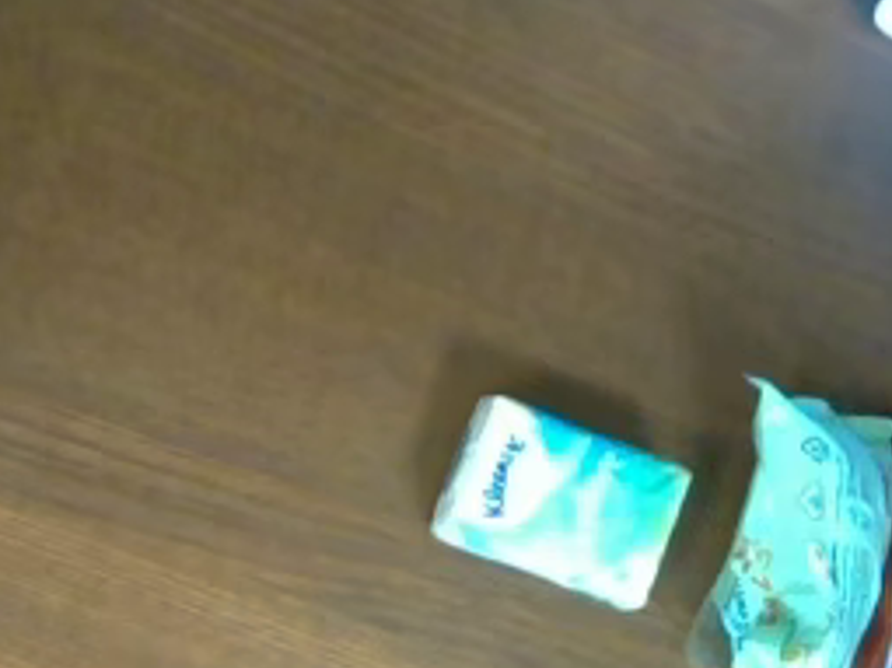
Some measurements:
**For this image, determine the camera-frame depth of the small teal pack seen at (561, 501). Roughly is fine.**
38 centimetres.

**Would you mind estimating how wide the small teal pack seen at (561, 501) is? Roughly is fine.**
5 centimetres.

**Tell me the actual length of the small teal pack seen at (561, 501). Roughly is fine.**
7 centimetres.

